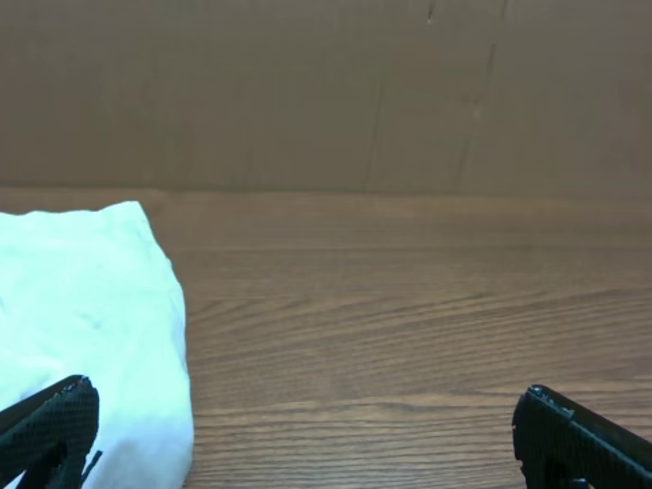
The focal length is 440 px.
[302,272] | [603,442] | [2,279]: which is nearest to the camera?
[603,442]

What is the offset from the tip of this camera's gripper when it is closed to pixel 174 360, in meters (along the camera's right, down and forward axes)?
(-0.078, 0.029, 0.141)

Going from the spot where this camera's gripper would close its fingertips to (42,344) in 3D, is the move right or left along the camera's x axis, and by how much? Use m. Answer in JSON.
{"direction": "left", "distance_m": 0.149}

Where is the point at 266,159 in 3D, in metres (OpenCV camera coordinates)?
(-0.082, -0.117, 0.607)

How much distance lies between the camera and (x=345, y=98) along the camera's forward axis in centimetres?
58.4

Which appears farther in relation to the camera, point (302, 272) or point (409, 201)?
point (409, 201)

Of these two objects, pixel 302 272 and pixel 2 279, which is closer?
pixel 2 279

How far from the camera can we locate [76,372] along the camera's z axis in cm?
22.2

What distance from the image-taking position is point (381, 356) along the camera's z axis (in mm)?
359

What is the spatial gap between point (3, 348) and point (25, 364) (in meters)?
0.018

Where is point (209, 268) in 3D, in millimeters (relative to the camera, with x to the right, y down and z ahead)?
(-117, 24, 442)

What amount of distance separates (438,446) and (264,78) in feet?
1.494

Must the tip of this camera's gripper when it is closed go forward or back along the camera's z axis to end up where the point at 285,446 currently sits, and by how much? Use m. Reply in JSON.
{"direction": "forward", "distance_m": 0.183}

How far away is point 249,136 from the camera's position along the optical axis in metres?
0.586

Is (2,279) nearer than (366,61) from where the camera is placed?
Yes

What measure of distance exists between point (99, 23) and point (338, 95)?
11.55 inches

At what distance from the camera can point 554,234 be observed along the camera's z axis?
1.979ft

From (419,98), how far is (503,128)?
0.144m

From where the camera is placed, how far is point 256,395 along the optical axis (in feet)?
1.014

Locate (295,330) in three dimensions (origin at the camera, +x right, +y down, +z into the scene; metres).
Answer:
(-0.026, 0.073, 0.375)

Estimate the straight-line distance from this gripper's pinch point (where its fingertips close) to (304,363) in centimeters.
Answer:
25.5

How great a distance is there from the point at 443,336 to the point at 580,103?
47.4 centimetres

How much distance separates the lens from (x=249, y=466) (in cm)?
26.2

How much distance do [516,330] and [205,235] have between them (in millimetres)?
336

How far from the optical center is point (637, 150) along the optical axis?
0.715 m

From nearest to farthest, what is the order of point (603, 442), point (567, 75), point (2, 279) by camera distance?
point (603, 442) < point (2, 279) < point (567, 75)

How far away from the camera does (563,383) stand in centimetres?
35.5
